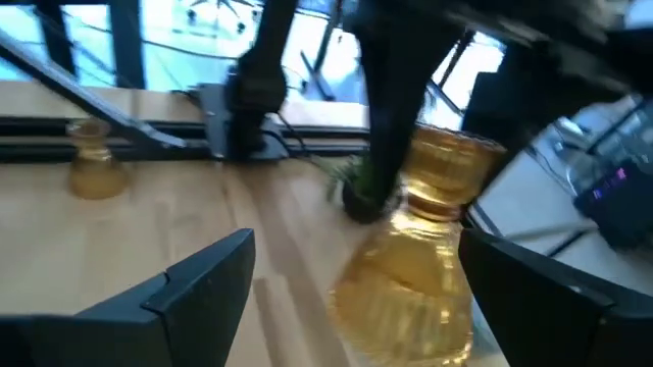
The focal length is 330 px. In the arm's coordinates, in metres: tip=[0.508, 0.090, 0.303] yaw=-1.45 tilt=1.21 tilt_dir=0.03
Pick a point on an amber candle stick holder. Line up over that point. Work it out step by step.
Amber candle stick holder: pixel (98, 179)
Going straight down, the gripper lands at: (330, 308)
Gap right in the picture ≈ -0.254 m
Gap up in the picture ≈ 0.244 m
Picture right, in the arm's axes = (cos(yaw), sin(yaw)) = (cos(-1.45), sin(-1.45)) = (0.121, -0.993)
Picture up, in the arm's axes = (-sin(yaw), cos(yaw)) = (0.993, 0.121)
Move = gap right * picture right + gap up * picture up = -0.254 * (0.121, -0.993) + 0.244 * (0.993, 0.121) = (0.212, 0.282) m
Target = tip + move = (0.508, 0.090) + (0.212, 0.282) = (0.720, 0.372) m
Distance to move = sqrt(0.212^2 + 0.282^2) = 0.353 m
Lined up to begin with (within 0.02 m)? 0.353 >= 0.02, so no
